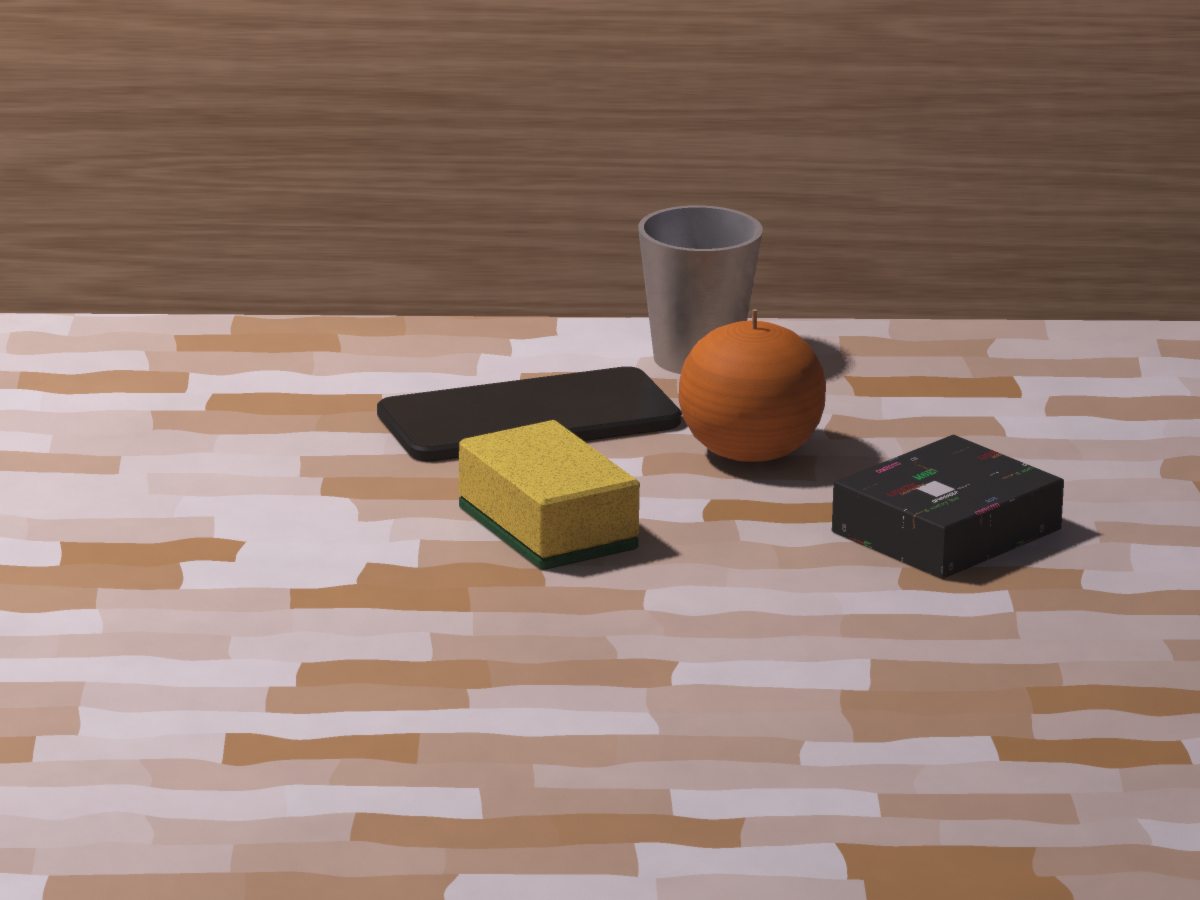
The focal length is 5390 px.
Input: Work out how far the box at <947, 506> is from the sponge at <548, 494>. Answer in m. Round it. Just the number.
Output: 0.2
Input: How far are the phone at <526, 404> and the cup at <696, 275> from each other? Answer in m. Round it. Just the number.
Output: 0.1
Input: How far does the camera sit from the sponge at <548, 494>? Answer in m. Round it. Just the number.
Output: 2.6
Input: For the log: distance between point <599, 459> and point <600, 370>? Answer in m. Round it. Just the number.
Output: 0.2
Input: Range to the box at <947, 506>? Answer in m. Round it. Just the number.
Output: 2.7
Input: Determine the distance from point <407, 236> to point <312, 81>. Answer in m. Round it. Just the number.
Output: 0.1
